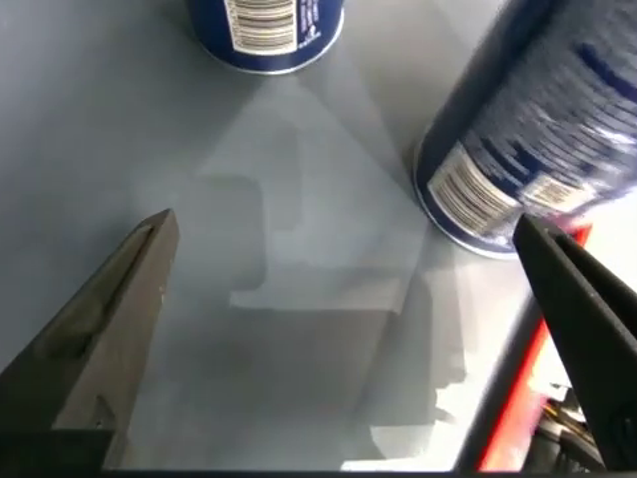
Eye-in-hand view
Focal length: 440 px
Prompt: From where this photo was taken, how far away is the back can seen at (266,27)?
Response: Around 161 millimeters.

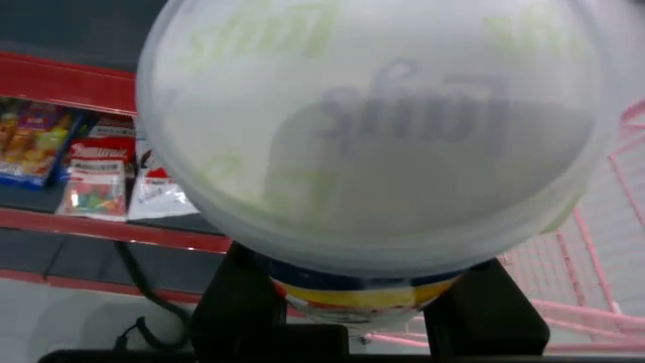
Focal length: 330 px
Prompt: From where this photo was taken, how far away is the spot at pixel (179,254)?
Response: Around 1002 millimeters.

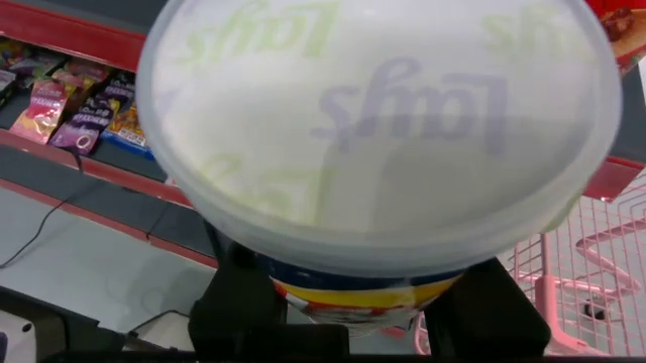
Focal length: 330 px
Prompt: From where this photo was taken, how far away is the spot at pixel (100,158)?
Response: Around 749 millimeters.

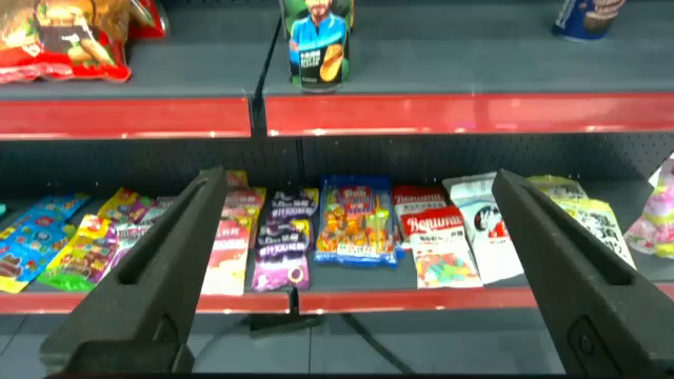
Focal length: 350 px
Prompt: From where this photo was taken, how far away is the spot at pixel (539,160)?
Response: Around 821 millimeters.

